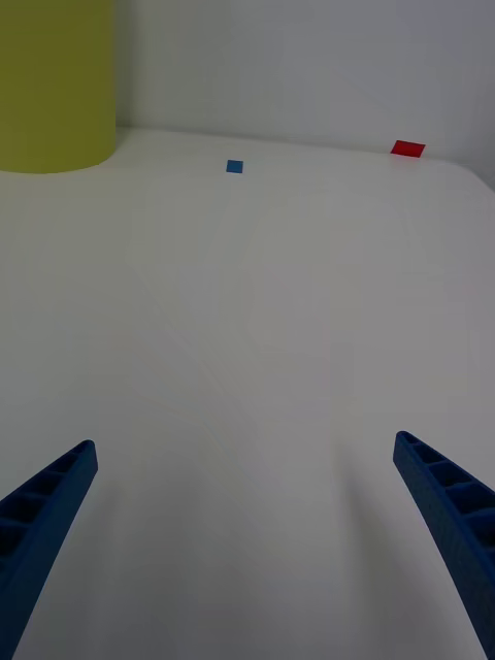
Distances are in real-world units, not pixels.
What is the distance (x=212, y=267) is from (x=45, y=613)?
23.7 centimetres

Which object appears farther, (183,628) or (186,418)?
(186,418)

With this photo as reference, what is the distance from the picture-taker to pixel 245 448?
206mm

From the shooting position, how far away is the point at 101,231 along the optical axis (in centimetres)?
34.1

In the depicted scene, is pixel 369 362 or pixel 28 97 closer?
pixel 369 362

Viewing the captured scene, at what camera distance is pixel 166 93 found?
0.51 meters

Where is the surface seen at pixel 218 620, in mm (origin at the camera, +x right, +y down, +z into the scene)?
(-9, 108, 151)

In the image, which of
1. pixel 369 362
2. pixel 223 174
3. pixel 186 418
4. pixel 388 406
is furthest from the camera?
pixel 223 174

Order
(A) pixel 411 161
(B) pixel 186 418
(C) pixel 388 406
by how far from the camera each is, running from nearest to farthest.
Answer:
(B) pixel 186 418
(C) pixel 388 406
(A) pixel 411 161

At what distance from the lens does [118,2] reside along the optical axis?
1.478 feet

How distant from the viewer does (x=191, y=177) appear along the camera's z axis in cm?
44.1

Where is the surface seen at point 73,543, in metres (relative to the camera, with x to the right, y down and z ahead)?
(-0.069, 0.086, 0.164)

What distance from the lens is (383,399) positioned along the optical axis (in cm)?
23.9

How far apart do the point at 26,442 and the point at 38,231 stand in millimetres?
203

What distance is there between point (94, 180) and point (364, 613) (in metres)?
0.42

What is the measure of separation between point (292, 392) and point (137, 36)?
1.564 feet

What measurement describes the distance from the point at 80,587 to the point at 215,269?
0.736ft

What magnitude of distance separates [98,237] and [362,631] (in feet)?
1.02

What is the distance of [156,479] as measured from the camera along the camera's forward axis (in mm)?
189

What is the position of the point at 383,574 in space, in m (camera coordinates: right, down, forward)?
(0.059, 0.102, 0.168)

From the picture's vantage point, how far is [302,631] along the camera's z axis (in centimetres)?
15.1

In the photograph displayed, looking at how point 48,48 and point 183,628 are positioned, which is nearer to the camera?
point 183,628

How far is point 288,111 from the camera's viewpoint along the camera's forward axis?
534 millimetres
